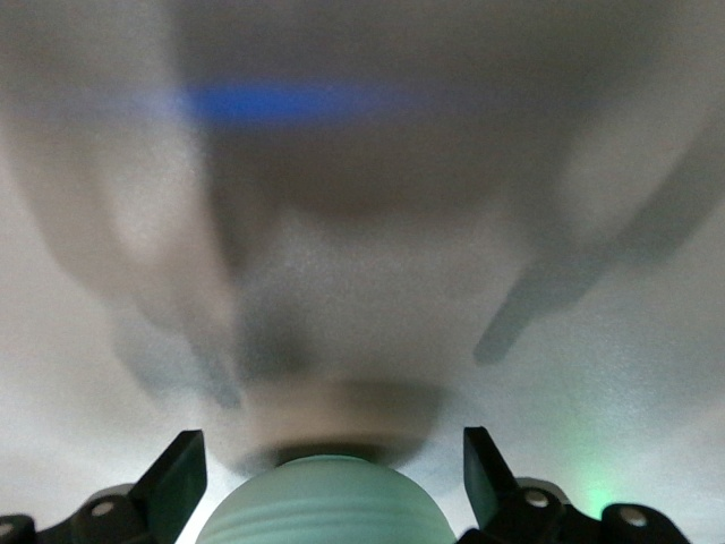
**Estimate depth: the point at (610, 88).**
Roughly 8.1 cm from the viewpoint.

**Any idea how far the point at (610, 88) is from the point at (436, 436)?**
Looks like 15.6 cm.

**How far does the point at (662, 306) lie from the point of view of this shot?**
Its depth is about 13.2 cm.

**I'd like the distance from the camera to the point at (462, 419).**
18.3 cm, roughly.

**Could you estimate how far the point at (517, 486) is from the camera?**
The depth is 11.2 cm.

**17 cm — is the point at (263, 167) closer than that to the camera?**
yes

